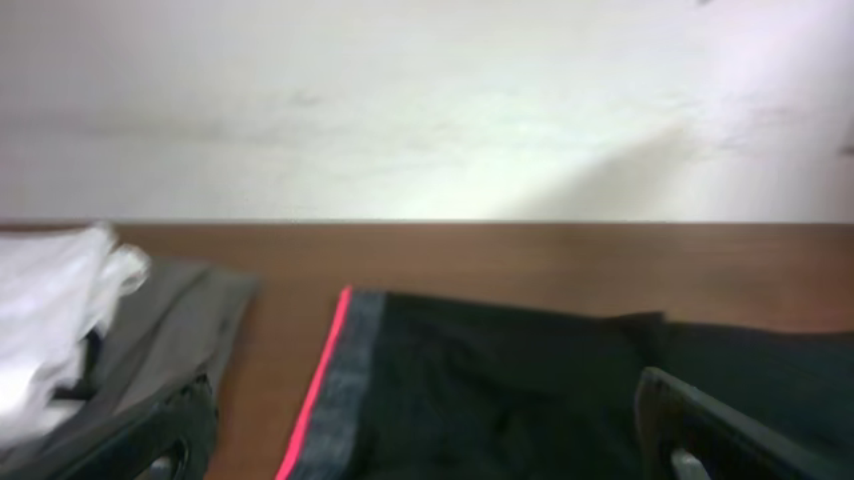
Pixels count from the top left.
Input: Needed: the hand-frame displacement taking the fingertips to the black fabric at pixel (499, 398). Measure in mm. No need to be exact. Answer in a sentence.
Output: The fingertips will meet the black fabric at pixel (499, 398) after a gripper-frame move of 58 mm right, 198 mm down and 190 mm forward.
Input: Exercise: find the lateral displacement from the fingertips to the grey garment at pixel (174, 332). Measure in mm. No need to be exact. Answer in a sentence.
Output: The off-center distance of the grey garment at pixel (174, 332) from the gripper centerline is 193 mm left.
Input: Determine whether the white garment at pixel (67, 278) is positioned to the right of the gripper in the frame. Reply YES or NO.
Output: NO
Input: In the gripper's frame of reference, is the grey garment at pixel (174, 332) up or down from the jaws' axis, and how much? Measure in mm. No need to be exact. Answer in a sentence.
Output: The up/down move of the end effector in its own frame that lines it up with the grey garment at pixel (174, 332) is 135 mm down.
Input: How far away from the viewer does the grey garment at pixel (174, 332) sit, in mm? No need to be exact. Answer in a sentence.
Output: The grey garment at pixel (174, 332) is at a depth of 328 mm.
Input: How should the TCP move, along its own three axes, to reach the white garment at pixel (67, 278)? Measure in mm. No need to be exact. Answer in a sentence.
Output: The TCP reaches the white garment at pixel (67, 278) after a tool-frame translation of 252 mm left, 83 mm down and 186 mm forward.
